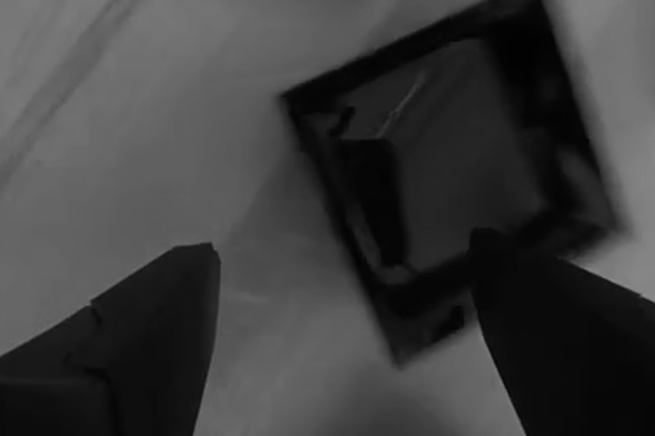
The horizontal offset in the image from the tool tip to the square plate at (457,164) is 2.8 cm to the right.
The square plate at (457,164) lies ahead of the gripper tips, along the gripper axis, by 2.1 cm.
